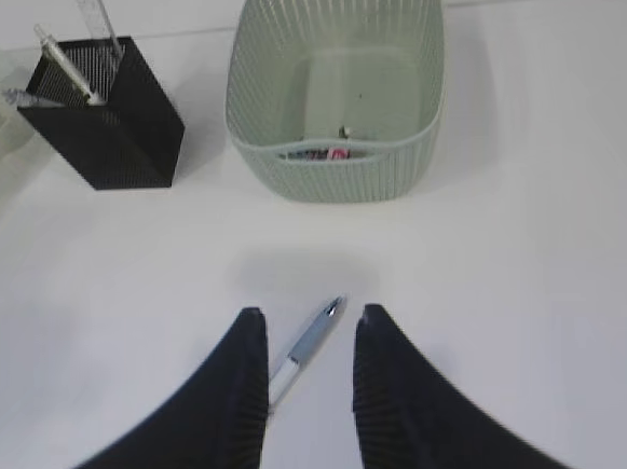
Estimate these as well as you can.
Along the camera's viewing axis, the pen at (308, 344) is 360 millimeters out.
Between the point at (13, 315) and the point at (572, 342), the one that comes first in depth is the point at (572, 342).
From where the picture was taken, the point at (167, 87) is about 519 millimeters away.
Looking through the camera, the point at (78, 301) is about 416 millimeters away.
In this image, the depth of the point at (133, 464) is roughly 65 millimeters.
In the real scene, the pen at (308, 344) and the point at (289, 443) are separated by 61 millimeters, point to point.
